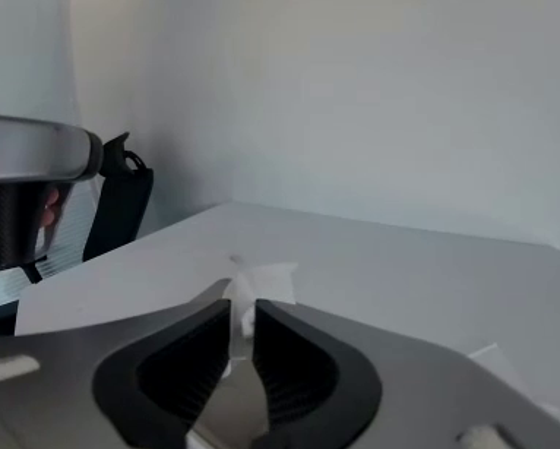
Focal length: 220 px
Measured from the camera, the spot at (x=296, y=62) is 37.9 cm away.
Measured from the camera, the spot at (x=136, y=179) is 63.0 cm away.
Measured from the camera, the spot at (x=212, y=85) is 51.6 cm away.
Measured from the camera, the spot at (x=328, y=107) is 39.4 cm away.
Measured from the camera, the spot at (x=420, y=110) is 31.1 cm away.
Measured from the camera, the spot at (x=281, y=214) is 54.2 cm away.
